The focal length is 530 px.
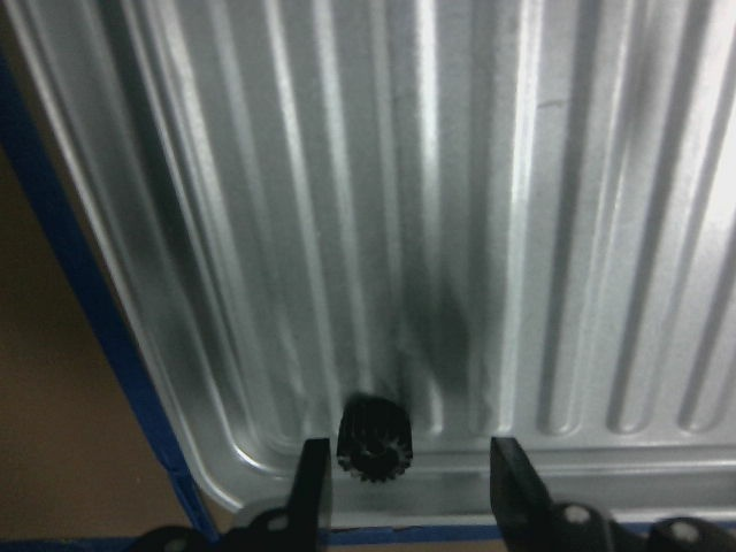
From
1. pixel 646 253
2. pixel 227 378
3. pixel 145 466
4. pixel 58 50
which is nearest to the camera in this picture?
pixel 58 50

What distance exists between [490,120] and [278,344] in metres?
0.080

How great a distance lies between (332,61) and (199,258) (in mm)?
58

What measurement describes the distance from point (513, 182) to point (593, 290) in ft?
0.121

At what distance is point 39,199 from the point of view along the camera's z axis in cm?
12.9

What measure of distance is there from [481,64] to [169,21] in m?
0.062

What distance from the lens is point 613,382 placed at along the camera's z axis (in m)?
0.149

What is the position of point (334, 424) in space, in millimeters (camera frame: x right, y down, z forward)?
(-11, 45, 163)

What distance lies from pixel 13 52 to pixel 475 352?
12.8 cm

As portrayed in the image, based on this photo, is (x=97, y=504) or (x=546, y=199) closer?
(x=546, y=199)

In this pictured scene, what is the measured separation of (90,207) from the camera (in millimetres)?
125

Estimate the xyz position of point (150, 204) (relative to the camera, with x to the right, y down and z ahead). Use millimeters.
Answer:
(-51, -17, 125)

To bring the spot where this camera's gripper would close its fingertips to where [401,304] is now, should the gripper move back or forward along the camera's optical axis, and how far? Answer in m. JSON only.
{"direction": "back", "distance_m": 0.022}

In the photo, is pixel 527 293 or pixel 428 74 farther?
pixel 527 293

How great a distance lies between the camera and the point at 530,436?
161 mm

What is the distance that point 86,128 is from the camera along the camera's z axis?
113 millimetres

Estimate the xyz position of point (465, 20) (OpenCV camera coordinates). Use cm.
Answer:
(1.8, -4.9, 10.3)

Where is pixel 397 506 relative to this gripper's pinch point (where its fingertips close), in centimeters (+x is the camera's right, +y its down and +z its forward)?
(-0.3, 1.5, 0.9)

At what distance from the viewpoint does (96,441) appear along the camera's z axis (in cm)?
17.4

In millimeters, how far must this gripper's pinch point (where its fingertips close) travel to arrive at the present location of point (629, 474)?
69

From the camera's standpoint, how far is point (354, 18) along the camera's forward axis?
0.104 meters

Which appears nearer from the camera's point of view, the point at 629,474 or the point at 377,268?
the point at 377,268

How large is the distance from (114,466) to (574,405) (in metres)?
0.150

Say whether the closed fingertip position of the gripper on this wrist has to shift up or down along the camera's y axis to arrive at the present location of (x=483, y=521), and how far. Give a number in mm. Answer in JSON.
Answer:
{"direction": "down", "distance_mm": 18}

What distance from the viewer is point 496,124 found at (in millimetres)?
113

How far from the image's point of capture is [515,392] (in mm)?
152

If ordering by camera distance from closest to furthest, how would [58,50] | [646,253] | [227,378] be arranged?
[58,50]
[646,253]
[227,378]
